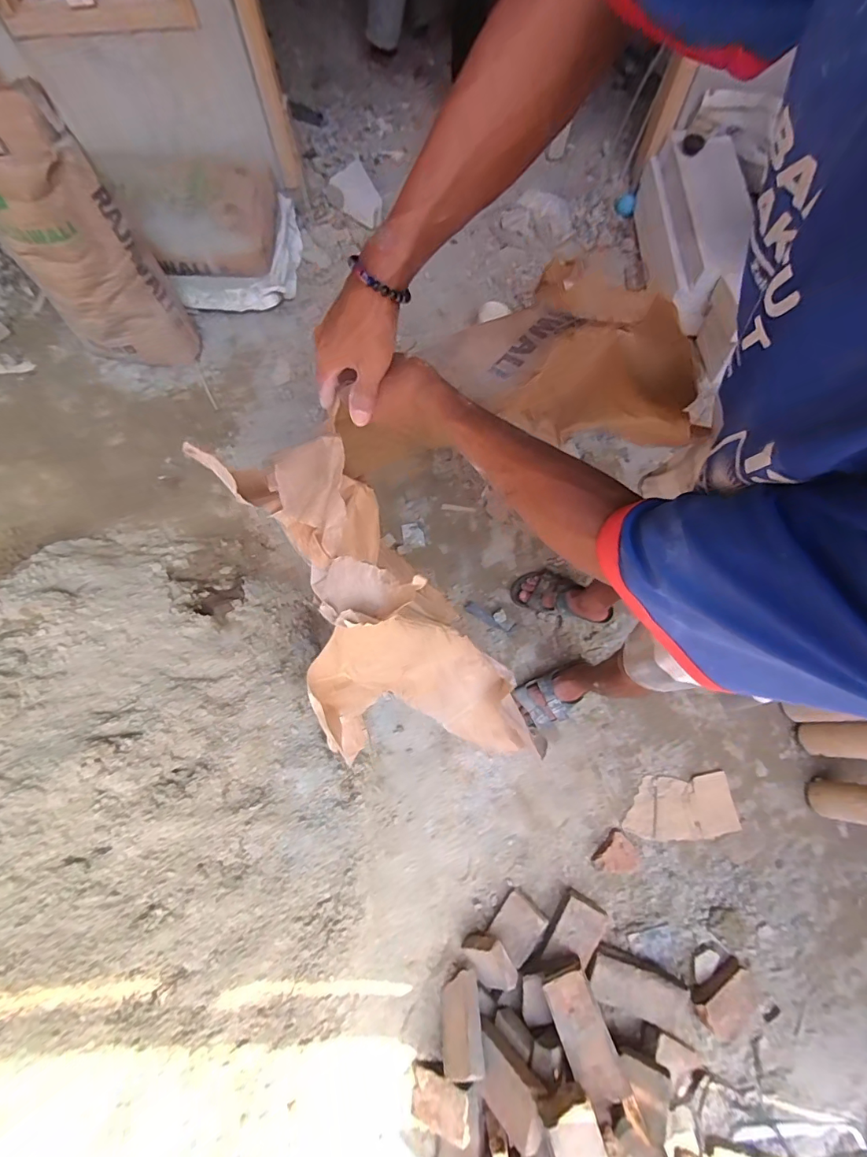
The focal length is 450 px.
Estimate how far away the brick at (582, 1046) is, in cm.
93.2
